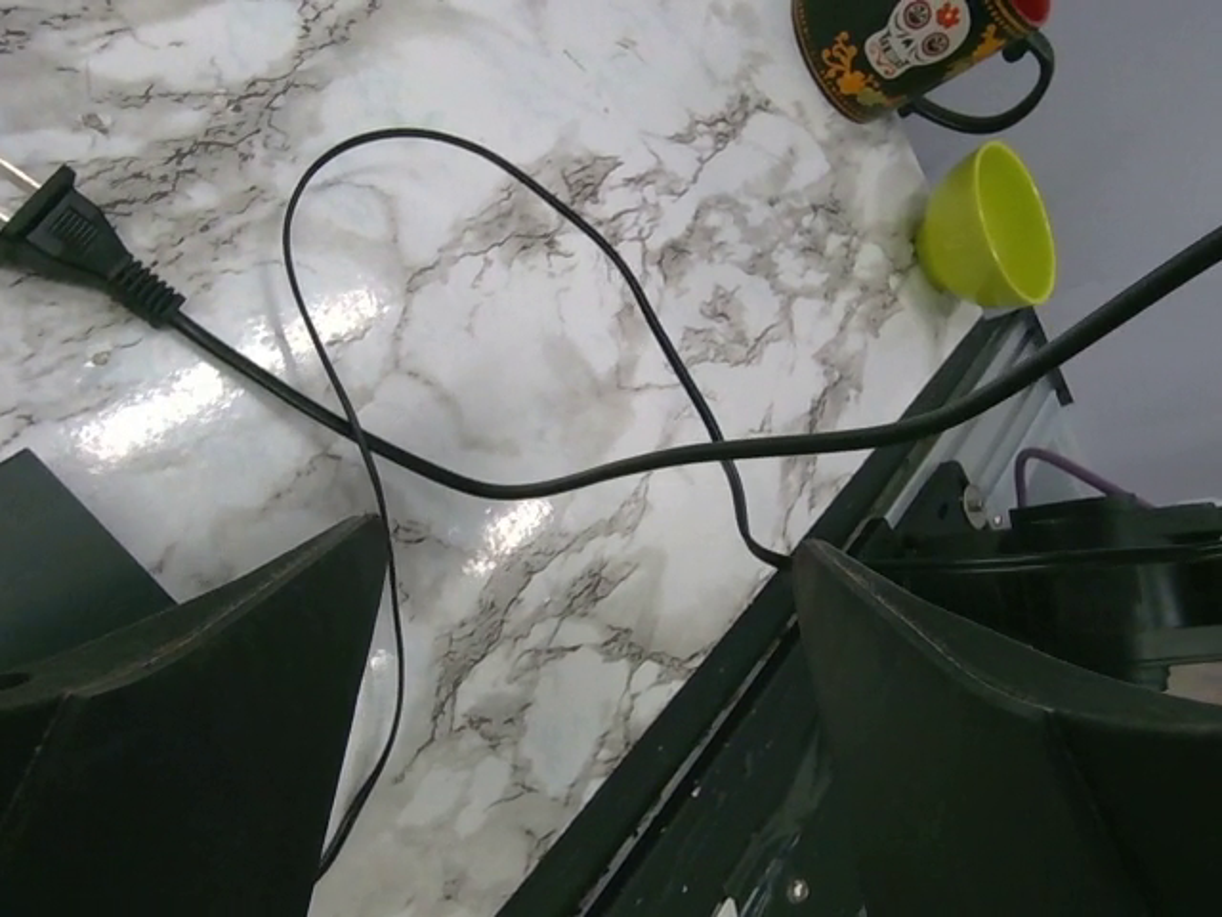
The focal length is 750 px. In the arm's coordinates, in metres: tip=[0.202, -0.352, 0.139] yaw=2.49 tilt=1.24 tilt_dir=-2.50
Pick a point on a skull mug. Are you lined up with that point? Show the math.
Skull mug: pixel (898, 48)
Spot straight below the gripper: (361, 605)
Gap right in the picture: about 0.260 m
Gap up in the picture: about 0.330 m
Picture right, in the arm's axes = (cos(yaw), sin(yaw)) = (cos(2.49), sin(2.49)) = (-0.795, 0.606)
Picture up, in the arm's axes = (-sin(yaw), cos(yaw)) = (-0.606, -0.795)
Move = gap right * picture right + gap up * picture up = 0.260 * (-0.795, 0.606) + 0.330 * (-0.606, -0.795) = (-0.407, -0.105) m
Goal = tip + move = (0.202, -0.352) + (-0.407, -0.105) = (-0.205, -0.457) m
Length of the move = sqrt((-0.407)^2 + (-0.105)^2) = 0.420 m
Lined up (within 0.02 m)? 0.420 >= 0.02, so no
